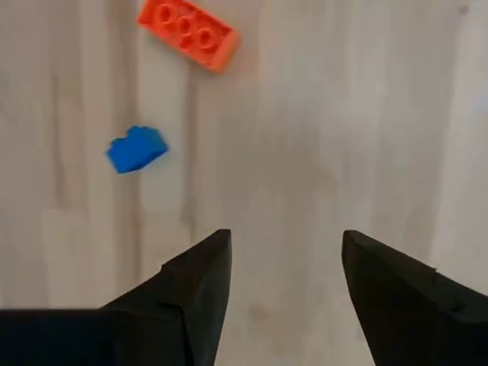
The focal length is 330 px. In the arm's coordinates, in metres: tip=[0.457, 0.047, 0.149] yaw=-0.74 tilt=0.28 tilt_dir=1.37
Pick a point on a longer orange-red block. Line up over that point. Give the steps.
Longer orange-red block: at (174, 19)
Spot straight below the gripper: (303, 185)
Offset right in the picture: about -0.090 m
Offset up in the picture: about 0.117 m
Picture right, in the arm's axes = (cos(yaw), sin(yaw)) = (cos(-0.74), sin(-0.74)) = (0.738, -0.674)
Picture up, in the arm's axes = (-sin(yaw), cos(yaw)) = (0.674, 0.738)
Move = offset right * picture right + offset up * picture up = -0.090 * (0.738, -0.674) + 0.117 * (0.674, 0.738) = (0.012, 0.147) m
Target = tip + move = (0.457, 0.047) + (0.012, 0.147) = (0.469, 0.194) m
Length of the move = sqrt(0.012^2 + 0.147^2) = 0.147 m
Lined up to begin with (within 0.02 m)? 0.147 >= 0.02, so no
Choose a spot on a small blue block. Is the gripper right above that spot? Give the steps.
Small blue block: at (133, 150)
Spot straight below the gripper: (303, 185)
Offset right in the picture: about -0.120 m
Offset up in the picture: about 0.026 m
Picture right, in the arm's axes = (cos(yaw), sin(yaw)) = (cos(-0.74), sin(-0.74)) = (0.738, -0.674)
Picture up, in the arm's axes = (-sin(yaw), cos(yaw)) = (0.674, 0.738)
Move = offset right * picture right + offset up * picture up = -0.120 * (0.738, -0.674) + 0.026 * (0.674, 0.738) = (-0.071, 0.100) m
Target = tip + move = (0.457, 0.047) + (-0.071, 0.100) = (0.386, 0.147) m
Length of the move = sqrt((-0.071)^2 + 0.100^2) = 0.123 m
Lined up (within 0.02 m)? 0.123 >= 0.02, so no
